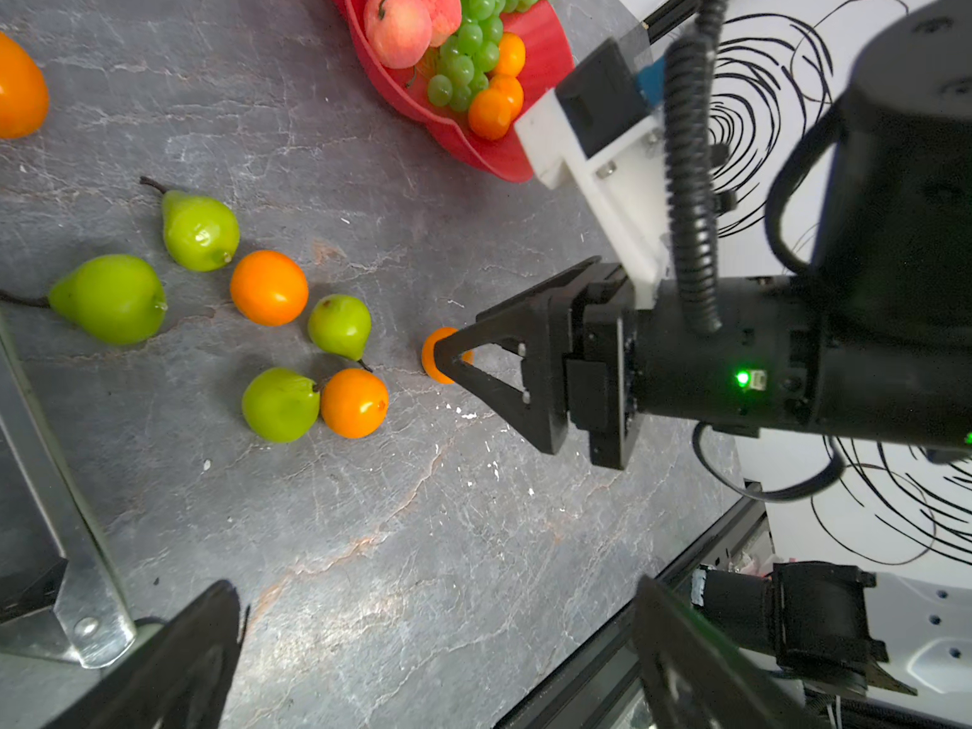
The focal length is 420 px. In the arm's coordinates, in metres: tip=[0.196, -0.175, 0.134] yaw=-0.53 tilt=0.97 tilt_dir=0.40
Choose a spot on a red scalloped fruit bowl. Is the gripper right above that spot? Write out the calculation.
Red scalloped fruit bowl: pixel (540, 45)
Where the gripper would land: (250, 535)
Gap right in the image ≈ 0.190 m
Gap up in the image ≈ 0.358 m
Image right, in the arm's axes = (cos(yaw), sin(yaw)) = (cos(-0.53), sin(-0.53)) = (0.863, -0.506)
Image up, in the arm's axes = (-sin(yaw), cos(yaw)) = (0.506, 0.863)
Move = gap right × image right + gap up × image up = 0.190 × (0.863, -0.506) + 0.358 × (0.506, 0.863) = (0.345, 0.213) m
Goal = tip + move = (0.196, -0.175) + (0.345, 0.213) = (0.541, 0.038) m
Length of the move = √(0.345² + 0.213²) = 0.405 m
Lined up (within 0.02 m)? 0.405 ≥ 0.02, so no
